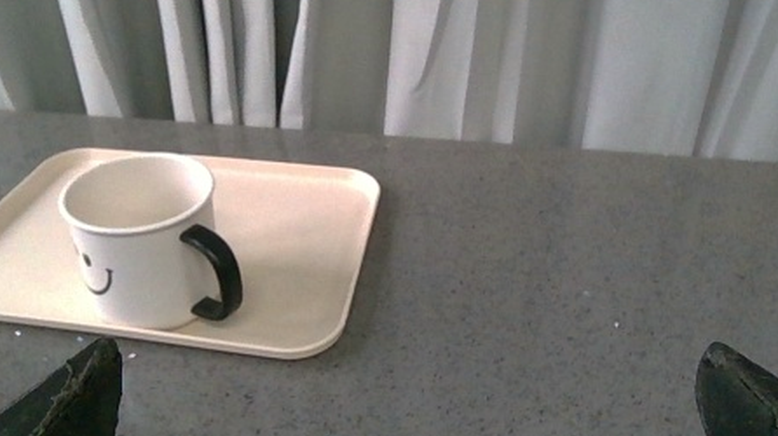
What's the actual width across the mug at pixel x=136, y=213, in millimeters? For the mug at pixel x=136, y=213, the width is 86 millimeters.
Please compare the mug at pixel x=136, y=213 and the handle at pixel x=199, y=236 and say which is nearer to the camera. Between the handle at pixel x=199, y=236 and the mug at pixel x=136, y=213, the nearer to the camera turns out to be the handle.
